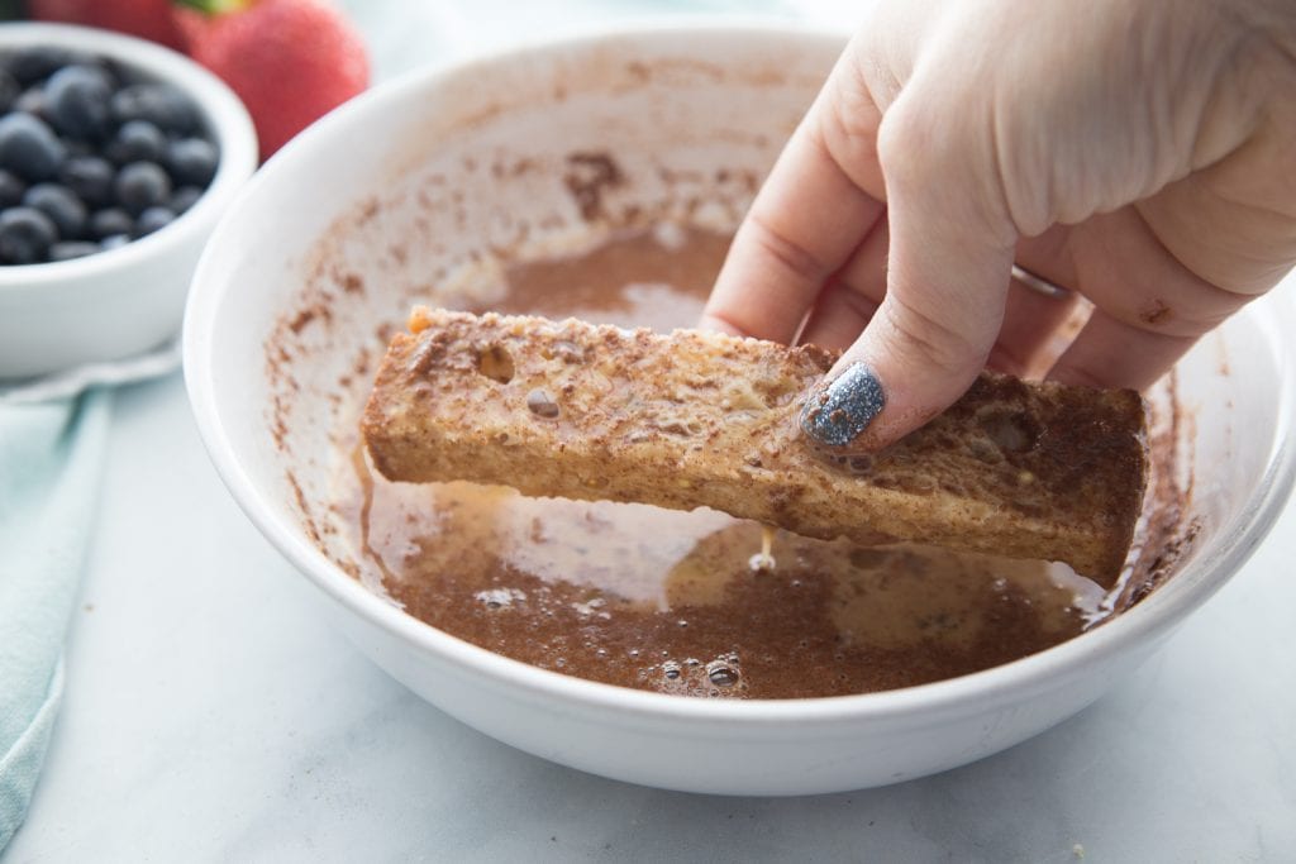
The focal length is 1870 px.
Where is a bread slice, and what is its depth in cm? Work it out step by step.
Location: (752, 438)
Edges: (376, 386), (1140, 490)
Size in pixels = sqrt((1140 - 376)^2 + (490 - 386)^2) = 771 px
True size: about 11.8 cm
Depth = focal length * true size / size in pixels = 1870 * 11.8 / 771 = 28.6 cm
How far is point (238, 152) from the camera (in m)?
0.368
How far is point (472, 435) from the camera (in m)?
0.288
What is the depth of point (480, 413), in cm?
29.0
